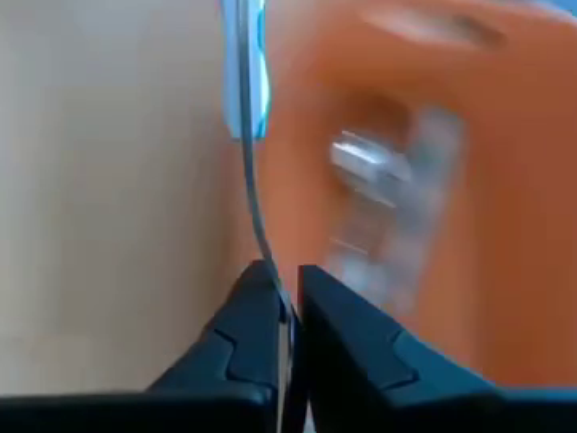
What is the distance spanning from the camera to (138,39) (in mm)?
201

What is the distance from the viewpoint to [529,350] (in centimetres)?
24.1

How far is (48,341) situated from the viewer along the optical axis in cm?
18.7

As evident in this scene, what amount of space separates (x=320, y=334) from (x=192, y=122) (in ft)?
0.488

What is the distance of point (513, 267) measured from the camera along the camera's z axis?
0.809ft

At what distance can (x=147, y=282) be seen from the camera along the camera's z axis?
7.94 inches

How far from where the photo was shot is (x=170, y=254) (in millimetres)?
206

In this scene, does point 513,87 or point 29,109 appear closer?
point 29,109

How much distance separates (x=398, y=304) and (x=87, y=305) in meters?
0.136

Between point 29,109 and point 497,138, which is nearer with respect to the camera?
point 29,109

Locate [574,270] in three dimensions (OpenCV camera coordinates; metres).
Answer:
(0.117, 0.022, 0.223)

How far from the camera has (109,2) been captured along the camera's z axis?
0.197m

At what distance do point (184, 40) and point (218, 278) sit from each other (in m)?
0.100

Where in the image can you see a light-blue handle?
(243, 67)

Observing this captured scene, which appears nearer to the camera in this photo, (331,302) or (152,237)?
(331,302)

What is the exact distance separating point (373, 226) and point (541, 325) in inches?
3.30

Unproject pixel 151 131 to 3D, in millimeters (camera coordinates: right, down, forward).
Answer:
(-55, -34, 203)

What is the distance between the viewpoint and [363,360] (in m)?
0.067
